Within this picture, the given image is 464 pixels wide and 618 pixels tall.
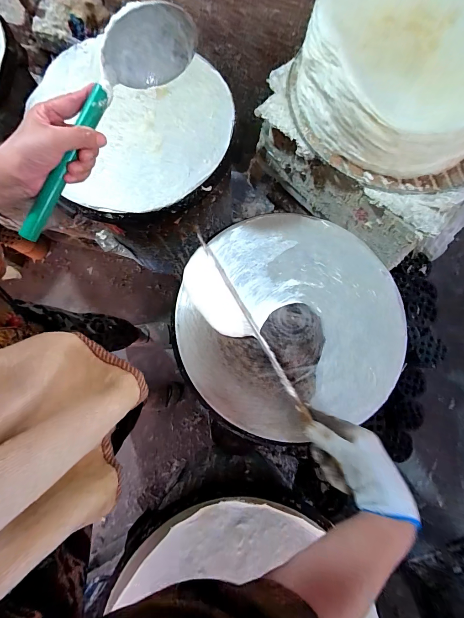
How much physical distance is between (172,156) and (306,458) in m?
0.949

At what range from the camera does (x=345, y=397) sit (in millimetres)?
468

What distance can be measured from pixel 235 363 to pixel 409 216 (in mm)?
435

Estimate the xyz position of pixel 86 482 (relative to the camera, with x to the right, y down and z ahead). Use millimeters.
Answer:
(-112, 133, 226)

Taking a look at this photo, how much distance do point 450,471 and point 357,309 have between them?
1.123 meters

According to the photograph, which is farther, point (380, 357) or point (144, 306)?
point (144, 306)

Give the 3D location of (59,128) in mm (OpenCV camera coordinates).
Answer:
(-202, -210, 342)

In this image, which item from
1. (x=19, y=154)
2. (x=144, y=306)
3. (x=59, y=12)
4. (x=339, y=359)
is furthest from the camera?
(x=144, y=306)

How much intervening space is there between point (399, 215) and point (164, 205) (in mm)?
453

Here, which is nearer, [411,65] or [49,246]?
[411,65]

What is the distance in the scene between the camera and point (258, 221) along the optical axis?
540 millimetres

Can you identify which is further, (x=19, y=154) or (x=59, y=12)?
(x=59, y=12)

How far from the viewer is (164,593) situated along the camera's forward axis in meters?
0.267

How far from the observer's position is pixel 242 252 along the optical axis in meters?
0.521

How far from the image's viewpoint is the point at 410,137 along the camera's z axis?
1.617 feet

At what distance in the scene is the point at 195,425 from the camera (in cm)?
131.3

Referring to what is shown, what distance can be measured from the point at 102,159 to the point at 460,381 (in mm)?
1406

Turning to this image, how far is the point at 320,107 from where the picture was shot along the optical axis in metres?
0.567

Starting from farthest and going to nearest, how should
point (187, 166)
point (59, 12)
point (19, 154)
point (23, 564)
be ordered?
point (59, 12) > point (187, 166) > point (19, 154) > point (23, 564)

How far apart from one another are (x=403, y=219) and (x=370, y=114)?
0.197 meters

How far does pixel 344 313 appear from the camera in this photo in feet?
1.601

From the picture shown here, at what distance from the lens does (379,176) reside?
22.74 inches

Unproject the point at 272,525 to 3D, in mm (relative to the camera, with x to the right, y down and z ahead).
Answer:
(60, 319, 432)
